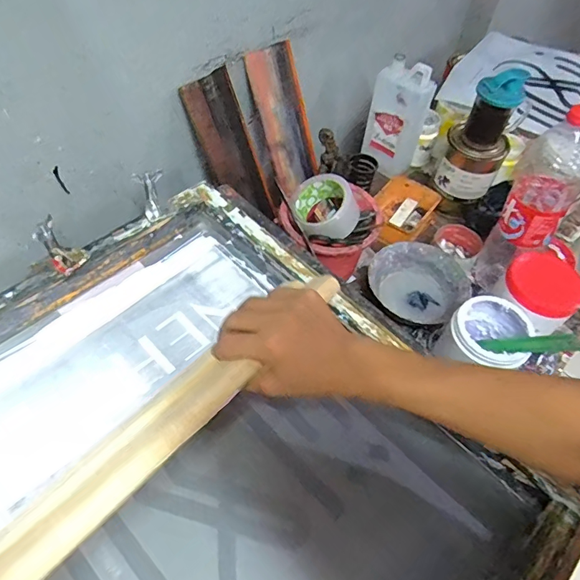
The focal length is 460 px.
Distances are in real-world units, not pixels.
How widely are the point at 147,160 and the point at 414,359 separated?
50.3cm

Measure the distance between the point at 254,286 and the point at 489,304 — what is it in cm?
31.1

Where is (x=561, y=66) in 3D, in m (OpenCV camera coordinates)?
(0.553, -0.454, 0.938)

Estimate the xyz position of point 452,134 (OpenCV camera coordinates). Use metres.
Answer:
(0.292, -0.278, 0.825)

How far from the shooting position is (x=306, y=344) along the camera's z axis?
36.9 centimetres

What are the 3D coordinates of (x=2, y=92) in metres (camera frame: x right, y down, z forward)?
(-0.311, -0.213, 0.497)

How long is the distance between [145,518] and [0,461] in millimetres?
153

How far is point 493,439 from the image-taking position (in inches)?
14.22

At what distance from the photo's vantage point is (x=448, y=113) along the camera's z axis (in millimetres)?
903

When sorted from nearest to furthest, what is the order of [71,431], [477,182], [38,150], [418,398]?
[418,398]
[71,431]
[38,150]
[477,182]

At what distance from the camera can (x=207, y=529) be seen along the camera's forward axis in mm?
406

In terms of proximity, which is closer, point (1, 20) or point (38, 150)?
point (1, 20)

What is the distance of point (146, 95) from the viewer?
24.57 inches

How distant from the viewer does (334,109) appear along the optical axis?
3.051 ft

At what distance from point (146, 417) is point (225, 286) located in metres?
0.219

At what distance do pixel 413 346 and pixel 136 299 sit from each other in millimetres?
334

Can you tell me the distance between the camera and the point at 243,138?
716 millimetres

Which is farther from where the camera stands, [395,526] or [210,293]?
[210,293]

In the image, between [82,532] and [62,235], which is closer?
[82,532]

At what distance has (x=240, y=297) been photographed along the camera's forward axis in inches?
21.85

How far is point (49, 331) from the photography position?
1.682ft

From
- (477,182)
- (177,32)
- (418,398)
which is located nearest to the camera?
(418,398)

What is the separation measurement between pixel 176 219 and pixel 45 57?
0.222 meters
